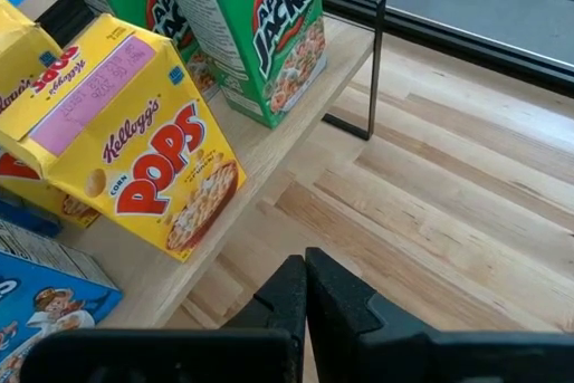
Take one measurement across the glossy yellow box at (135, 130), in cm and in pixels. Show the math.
Real size ≈ 7.0 cm
Edges: (82, 200), (184, 67)
Apparent size = √((184 − 82)² + (200 − 67)²) = 168 px
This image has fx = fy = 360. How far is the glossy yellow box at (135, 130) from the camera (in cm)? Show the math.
Distance = focal length × real size / apparent size = 360 × 7.0 / 168 = 15.0 cm
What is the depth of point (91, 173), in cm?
14.5
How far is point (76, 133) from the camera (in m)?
0.133
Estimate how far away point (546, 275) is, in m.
0.321
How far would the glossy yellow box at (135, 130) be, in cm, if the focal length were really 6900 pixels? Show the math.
Distance = focal length × real size / apparent size = 6900 × 7.0 / 168 = 287.5 cm
